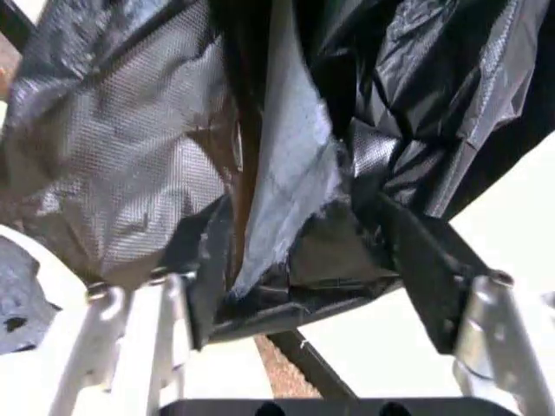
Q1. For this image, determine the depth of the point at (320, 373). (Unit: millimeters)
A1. 455 mm or so.

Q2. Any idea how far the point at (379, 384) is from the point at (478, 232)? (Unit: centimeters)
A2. Straight line: 22.6 cm.

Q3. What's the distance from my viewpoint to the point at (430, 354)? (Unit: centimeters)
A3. Estimated at 36.7 cm.

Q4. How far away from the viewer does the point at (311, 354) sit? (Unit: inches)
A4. Its depth is about 17.7 in.

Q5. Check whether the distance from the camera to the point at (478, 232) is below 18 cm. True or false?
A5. False

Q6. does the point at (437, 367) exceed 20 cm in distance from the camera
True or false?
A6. True

